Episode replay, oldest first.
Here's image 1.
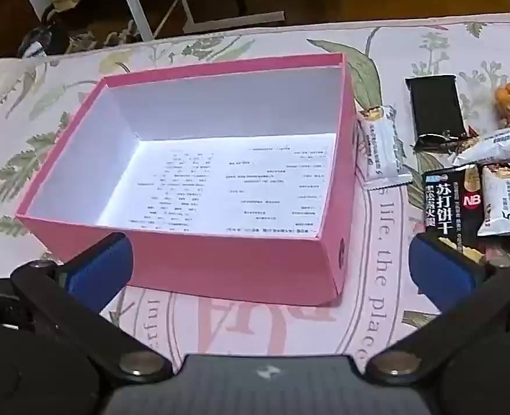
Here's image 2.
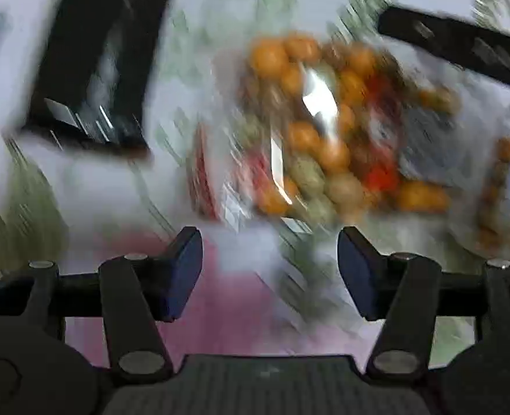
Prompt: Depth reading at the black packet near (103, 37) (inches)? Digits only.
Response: 6.7

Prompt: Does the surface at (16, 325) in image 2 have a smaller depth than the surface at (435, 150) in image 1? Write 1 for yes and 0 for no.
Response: 1

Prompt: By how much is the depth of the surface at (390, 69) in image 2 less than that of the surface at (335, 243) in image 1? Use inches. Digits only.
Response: 4.3

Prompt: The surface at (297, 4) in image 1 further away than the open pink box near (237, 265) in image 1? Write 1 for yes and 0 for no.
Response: 1

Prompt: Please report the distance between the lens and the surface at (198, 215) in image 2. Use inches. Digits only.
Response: 7.3

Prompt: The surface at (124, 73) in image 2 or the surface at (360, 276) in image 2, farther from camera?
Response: surface at (124, 73) in image 2

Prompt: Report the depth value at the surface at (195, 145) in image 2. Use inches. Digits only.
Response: 7.5

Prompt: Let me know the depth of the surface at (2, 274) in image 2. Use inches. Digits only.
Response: 5.9

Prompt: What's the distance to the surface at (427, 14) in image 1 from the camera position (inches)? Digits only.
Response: 51.5

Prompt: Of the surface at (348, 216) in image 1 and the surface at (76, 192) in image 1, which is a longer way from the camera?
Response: surface at (76, 192) in image 1

